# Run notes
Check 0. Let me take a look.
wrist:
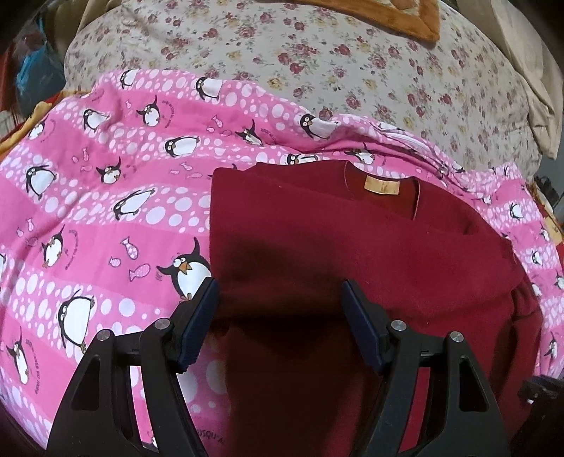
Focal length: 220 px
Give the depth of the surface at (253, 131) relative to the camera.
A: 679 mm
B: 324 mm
B
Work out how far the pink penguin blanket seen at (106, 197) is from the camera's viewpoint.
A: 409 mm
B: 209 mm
B
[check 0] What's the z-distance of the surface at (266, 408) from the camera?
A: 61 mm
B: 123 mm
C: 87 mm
C
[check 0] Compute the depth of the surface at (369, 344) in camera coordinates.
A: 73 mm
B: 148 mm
A
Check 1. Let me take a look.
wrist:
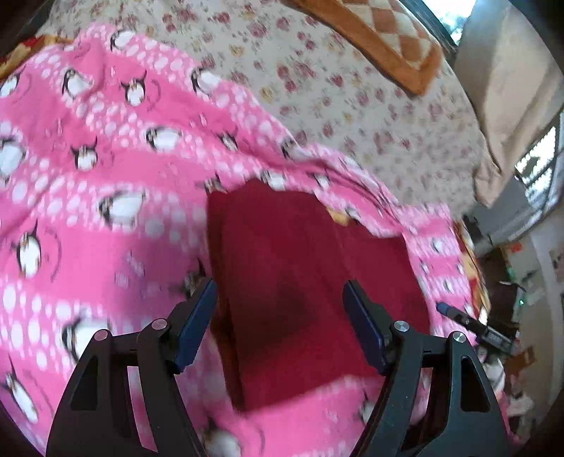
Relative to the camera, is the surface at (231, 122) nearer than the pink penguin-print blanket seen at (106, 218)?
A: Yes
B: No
B
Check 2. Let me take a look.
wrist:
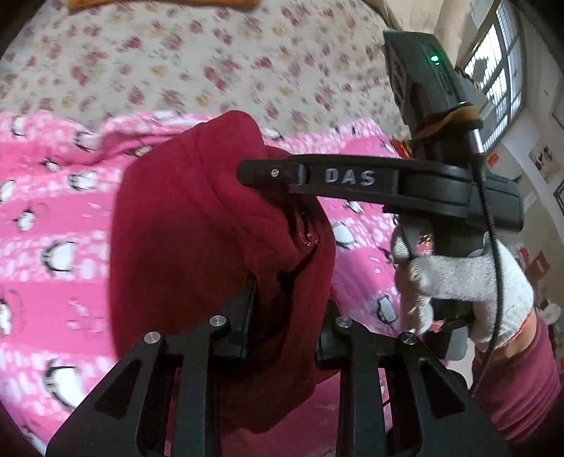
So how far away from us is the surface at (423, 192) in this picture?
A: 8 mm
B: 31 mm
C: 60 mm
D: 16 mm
C
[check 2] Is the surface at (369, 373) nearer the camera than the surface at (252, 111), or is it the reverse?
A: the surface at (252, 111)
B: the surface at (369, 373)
B
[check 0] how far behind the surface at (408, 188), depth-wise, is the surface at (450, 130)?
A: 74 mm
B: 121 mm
A
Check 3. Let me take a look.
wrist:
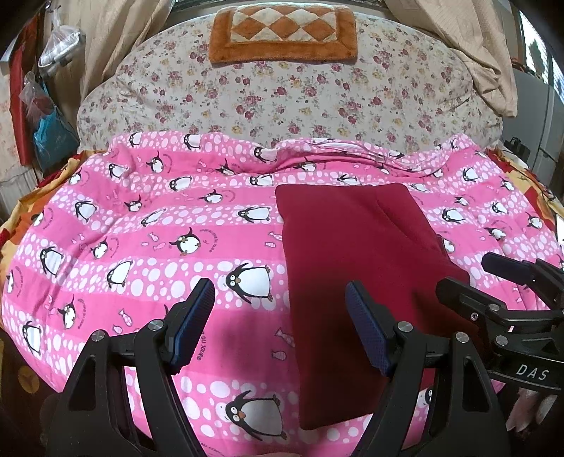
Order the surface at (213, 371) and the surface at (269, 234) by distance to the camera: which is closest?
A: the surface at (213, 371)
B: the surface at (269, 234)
A
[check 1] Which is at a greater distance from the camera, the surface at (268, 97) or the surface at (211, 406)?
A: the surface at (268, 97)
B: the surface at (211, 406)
A
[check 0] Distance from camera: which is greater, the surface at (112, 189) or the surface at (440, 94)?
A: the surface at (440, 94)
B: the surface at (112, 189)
A
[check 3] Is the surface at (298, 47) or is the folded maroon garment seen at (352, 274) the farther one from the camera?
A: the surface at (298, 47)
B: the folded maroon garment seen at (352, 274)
A
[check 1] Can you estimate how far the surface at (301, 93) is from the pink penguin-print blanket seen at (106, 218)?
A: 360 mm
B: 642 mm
A
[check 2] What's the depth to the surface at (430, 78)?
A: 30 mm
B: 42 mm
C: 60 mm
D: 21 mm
C
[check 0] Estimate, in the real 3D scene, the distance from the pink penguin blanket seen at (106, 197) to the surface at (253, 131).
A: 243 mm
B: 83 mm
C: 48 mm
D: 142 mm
A
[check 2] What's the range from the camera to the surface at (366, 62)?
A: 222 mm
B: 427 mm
B
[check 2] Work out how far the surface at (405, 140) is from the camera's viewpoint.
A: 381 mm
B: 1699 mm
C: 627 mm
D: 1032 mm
C
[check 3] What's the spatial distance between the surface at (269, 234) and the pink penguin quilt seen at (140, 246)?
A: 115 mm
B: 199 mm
B
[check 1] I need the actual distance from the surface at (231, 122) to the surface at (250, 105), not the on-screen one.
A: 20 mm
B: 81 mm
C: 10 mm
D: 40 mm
D
